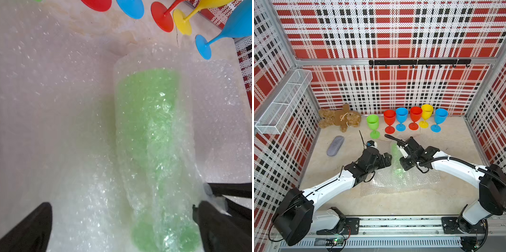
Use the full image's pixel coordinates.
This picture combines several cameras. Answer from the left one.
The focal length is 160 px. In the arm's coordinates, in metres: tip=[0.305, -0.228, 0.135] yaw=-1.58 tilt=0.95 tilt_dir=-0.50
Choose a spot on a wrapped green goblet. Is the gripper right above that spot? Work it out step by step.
Wrapped green goblet: pixel (150, 127)
Spot straight below the gripper: (69, 194)
Gap right in the image ≈ 0.048 m
Gap up in the image ≈ 0.063 m
Image right, in the arm's axes = (cos(yaw), sin(yaw)) = (cos(-1.58), sin(-1.58)) = (-0.009, -1.000)
Image up, in the arm's axes = (-sin(yaw), cos(yaw)) = (1.000, -0.009)
Move = gap right * image right + gap up * image up = 0.048 * (-0.009, -1.000) + 0.063 * (1.000, -0.009) = (0.063, -0.049) m
Goal = tip + move = (0.305, -0.228) + (0.063, -0.049) = (0.368, -0.277) m
Distance to move = sqrt(0.063^2 + (-0.049)^2) = 0.080 m
Lined up (within 0.02 m)? 0.080 >= 0.02, so no
